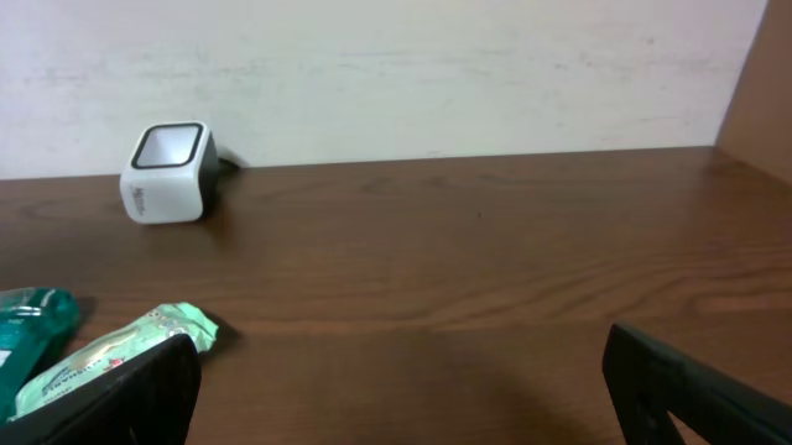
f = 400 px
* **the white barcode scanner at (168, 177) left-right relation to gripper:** left
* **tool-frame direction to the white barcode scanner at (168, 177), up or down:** down
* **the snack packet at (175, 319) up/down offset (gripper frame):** down 0.11 meters
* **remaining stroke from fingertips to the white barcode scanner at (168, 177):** 0.34 meters
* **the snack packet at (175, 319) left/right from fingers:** left 0.16 meters
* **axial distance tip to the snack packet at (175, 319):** 0.16 meters
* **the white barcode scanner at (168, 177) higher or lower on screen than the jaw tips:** higher
